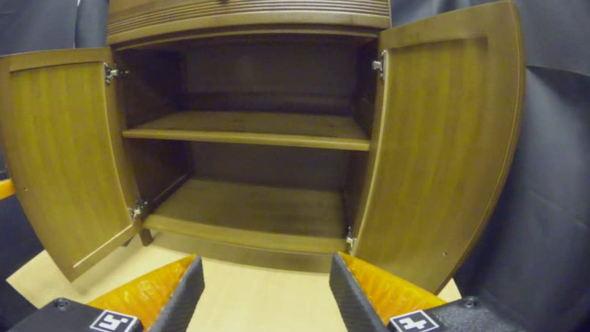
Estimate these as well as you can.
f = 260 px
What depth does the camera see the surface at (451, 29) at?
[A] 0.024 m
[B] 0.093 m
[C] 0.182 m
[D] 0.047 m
[C] 0.182 m
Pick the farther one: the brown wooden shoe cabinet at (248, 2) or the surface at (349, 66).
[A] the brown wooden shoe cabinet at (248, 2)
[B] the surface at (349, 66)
[B] the surface at (349, 66)
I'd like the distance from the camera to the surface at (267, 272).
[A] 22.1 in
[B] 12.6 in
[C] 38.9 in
[A] 22.1 in
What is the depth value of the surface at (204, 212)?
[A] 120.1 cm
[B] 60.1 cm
[B] 60.1 cm
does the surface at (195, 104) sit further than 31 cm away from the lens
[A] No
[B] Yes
[B] Yes
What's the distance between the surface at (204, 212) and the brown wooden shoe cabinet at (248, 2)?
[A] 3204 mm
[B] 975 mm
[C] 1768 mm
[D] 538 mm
[D] 538 mm
